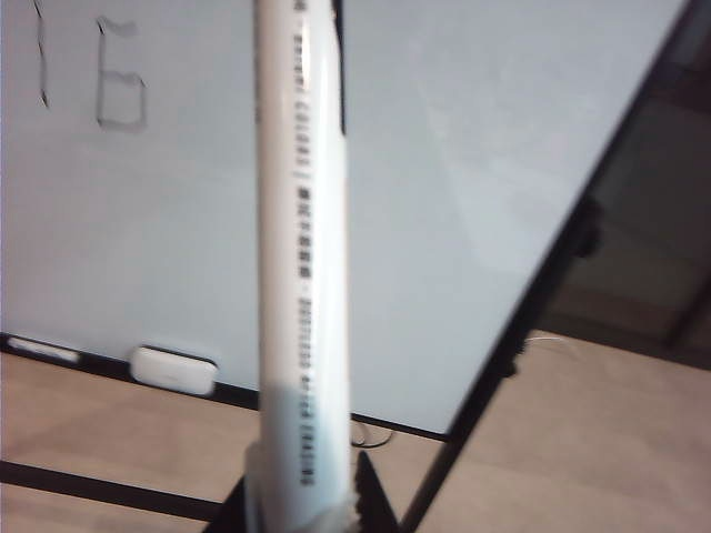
What is the distance between the camera and the surface at [217, 156]? (Unit: centimetres)
Approximately 65 cm.
What is the distance between the camera and the surface at [368, 17]? (Unit: centimetres)
Approximately 56 cm.
What is the distance between the camera and the surface at [607, 345]? (Unit: centimetres)
Approximately 254 cm.
